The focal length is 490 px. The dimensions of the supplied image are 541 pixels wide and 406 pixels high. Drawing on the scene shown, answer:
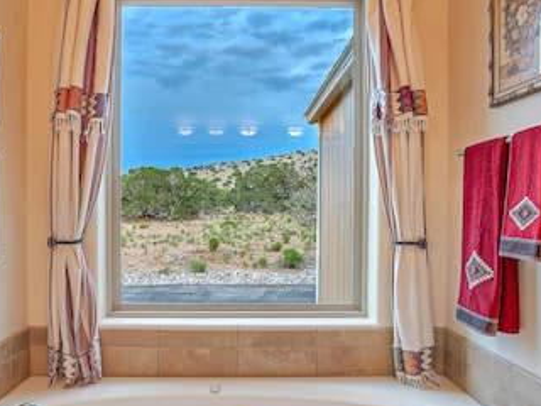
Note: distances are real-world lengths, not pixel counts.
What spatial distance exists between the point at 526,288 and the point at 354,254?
87 cm

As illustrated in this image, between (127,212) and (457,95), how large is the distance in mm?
1537

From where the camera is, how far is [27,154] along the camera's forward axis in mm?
2035

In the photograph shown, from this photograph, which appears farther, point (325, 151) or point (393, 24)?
point (325, 151)

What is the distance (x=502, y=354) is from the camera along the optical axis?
1709 millimetres

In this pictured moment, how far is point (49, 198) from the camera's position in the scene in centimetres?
195

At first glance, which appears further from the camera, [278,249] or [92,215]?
[278,249]

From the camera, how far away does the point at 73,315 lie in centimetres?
189

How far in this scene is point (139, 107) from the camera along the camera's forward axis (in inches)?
93.1

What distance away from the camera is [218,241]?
2.39 metres

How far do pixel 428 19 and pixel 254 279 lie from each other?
4.52 feet

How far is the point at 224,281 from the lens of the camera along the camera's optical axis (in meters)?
2.35

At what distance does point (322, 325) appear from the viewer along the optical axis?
2.12m

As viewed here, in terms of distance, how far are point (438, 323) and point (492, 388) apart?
41 centimetres

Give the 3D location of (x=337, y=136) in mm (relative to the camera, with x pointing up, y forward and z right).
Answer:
(323, 2472, 320)

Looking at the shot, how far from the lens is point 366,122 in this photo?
2352 mm

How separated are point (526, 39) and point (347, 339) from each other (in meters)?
1.28

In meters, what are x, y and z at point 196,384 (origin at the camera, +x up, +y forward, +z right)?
(-0.74, 1.96, -0.30)

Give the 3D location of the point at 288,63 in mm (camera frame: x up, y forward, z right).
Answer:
(667, 2422, 77)

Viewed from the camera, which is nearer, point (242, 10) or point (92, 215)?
point (92, 215)

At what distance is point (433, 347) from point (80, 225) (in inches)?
59.8
